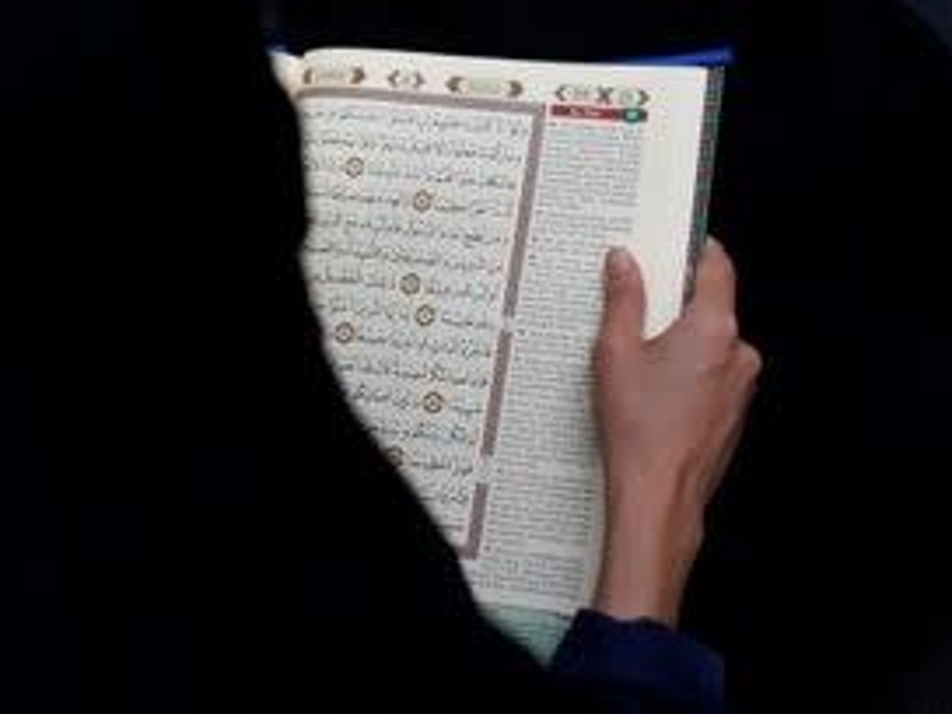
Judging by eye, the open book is 1001 mm from the camera.
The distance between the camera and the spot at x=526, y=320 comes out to 996 mm.
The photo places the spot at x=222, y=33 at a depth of 762 mm.
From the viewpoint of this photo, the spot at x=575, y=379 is 982 mm away.
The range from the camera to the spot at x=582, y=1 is 1121 mm.
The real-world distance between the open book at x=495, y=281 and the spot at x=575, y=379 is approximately 53 mm.
